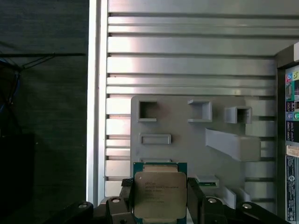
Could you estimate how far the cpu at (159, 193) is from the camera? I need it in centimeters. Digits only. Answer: 15.0
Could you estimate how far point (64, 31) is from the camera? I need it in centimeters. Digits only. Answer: 120.7
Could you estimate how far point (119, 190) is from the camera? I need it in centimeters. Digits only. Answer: 35.3
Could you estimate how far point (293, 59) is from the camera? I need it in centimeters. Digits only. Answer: 30.3
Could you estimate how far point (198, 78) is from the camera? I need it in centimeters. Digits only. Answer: 35.8
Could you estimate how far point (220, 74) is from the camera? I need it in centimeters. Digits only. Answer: 35.8
